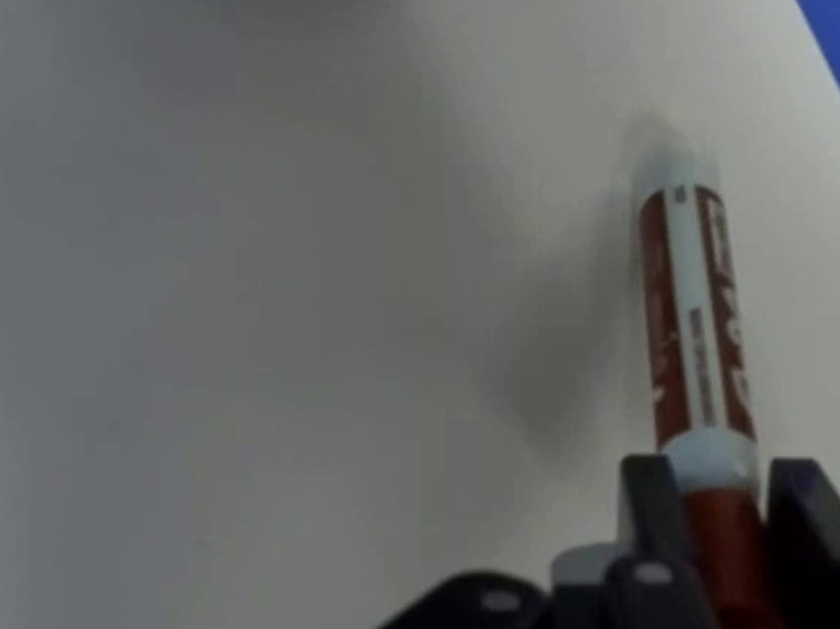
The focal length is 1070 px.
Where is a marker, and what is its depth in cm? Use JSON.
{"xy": [692, 304], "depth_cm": 19.7}
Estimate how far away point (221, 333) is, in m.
0.193
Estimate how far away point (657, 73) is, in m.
0.249
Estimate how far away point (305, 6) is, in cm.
21.5
